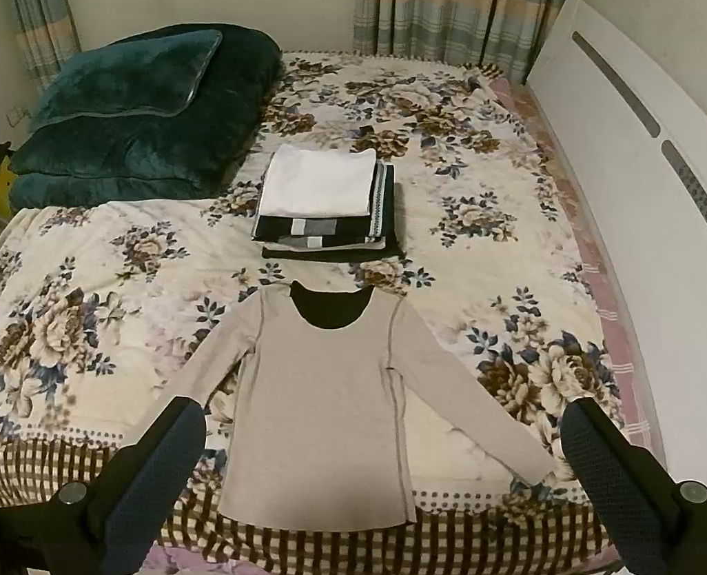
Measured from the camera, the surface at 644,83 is 84.5 cm away.
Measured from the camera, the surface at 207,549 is 56.5 cm away.
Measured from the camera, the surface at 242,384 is 74.1 cm away.
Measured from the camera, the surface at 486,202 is 104.7 cm away.
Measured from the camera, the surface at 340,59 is 147.4 cm away.
